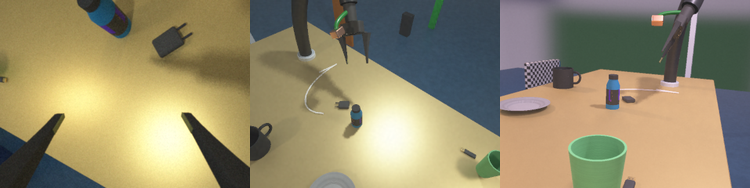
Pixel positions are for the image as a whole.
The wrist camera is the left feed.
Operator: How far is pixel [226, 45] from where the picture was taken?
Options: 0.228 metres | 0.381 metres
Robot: 0.228 metres
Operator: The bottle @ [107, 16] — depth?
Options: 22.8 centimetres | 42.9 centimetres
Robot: 22.8 centimetres
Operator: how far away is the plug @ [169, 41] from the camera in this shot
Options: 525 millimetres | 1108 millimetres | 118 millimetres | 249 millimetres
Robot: 249 millimetres
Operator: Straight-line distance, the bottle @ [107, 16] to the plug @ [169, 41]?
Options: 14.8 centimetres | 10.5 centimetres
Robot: 10.5 centimetres
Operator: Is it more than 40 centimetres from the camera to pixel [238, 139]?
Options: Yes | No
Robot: No
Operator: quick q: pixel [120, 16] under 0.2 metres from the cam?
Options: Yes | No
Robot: No
